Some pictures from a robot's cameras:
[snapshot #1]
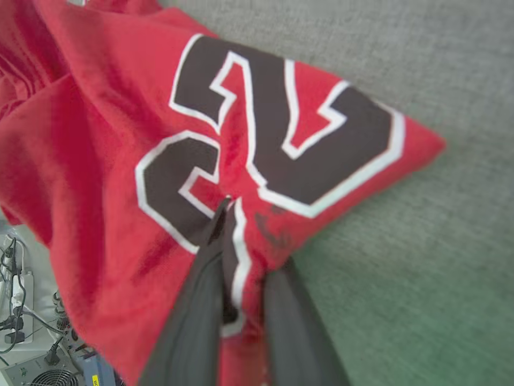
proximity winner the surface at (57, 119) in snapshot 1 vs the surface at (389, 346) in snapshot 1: The surface at (389, 346) in snapshot 1.
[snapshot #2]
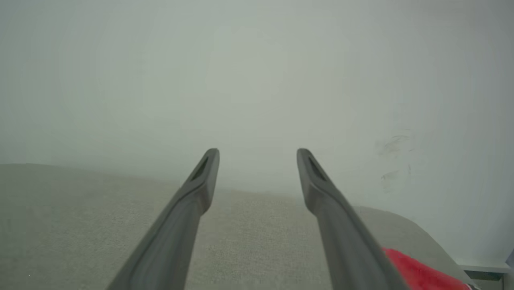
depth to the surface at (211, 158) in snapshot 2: 10cm.
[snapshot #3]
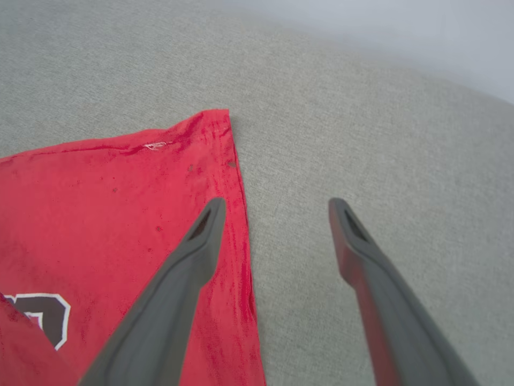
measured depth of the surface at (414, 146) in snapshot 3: 27cm.
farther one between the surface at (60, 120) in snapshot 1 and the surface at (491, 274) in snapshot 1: The surface at (60, 120) in snapshot 1.
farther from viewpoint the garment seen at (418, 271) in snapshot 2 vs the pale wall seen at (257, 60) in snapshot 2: The pale wall.
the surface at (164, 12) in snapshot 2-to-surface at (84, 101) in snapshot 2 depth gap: 10cm.
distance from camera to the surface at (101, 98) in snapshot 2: 61cm.
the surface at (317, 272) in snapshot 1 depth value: 10cm.
